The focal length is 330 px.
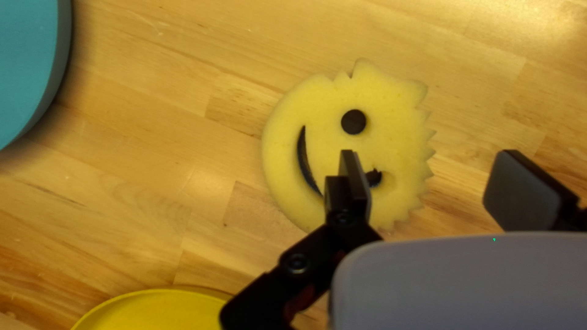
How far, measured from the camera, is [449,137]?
21.3 centimetres

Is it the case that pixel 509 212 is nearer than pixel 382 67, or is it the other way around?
pixel 509 212

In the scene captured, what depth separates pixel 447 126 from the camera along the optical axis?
21.2 centimetres

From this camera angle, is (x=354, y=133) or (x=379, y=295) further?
(x=354, y=133)

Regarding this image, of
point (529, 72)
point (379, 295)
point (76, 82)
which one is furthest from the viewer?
point (76, 82)

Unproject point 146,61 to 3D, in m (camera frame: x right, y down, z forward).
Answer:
(-0.105, -0.076, 0.236)

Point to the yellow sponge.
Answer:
[397, 104]

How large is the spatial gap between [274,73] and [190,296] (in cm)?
19.1

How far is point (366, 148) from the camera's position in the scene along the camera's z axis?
22.1 cm

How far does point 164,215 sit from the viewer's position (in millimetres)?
260

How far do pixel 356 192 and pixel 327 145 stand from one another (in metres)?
0.109

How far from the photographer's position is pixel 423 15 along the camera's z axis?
0.201 meters

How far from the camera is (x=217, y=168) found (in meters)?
0.245

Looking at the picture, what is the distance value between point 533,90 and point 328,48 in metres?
0.128

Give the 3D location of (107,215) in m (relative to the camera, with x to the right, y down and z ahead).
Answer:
(-0.151, 0.040, 0.269)

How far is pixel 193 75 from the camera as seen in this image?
0.763 feet

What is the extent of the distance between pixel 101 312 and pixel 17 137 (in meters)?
0.151

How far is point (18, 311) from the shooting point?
1.009 ft
